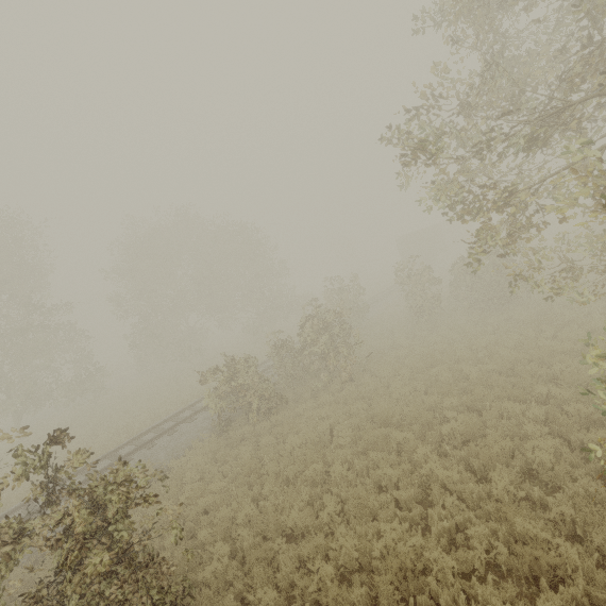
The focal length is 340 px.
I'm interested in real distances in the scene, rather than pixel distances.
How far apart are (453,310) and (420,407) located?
438 inches

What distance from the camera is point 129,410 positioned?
23450mm

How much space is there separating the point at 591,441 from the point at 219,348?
110 feet

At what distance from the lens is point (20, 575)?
918cm

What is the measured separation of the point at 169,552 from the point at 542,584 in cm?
779

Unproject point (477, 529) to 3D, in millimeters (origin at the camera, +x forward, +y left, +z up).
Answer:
(6175, -3226, -4189)

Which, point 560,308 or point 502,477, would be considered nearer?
point 502,477

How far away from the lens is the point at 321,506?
859cm

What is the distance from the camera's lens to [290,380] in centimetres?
1675

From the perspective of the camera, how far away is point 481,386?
1100 centimetres

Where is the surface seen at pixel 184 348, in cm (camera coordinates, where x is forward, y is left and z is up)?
(2971, 1029, -396)

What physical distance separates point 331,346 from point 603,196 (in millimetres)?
12441

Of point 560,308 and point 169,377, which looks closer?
point 560,308

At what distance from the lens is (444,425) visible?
9286 millimetres

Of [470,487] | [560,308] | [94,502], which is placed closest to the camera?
[94,502]

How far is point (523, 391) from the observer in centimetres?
956

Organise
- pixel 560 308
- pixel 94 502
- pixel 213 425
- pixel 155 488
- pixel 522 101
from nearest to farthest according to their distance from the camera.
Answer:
pixel 94 502 → pixel 522 101 → pixel 155 488 → pixel 213 425 → pixel 560 308

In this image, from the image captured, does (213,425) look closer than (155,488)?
No

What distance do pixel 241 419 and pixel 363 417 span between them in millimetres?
5721

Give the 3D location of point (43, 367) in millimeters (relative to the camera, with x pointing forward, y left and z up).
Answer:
(27098, 20466, -5097)

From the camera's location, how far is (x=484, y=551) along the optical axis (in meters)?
5.72

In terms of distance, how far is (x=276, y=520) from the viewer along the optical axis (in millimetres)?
8433

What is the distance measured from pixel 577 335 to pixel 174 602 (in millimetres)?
14522
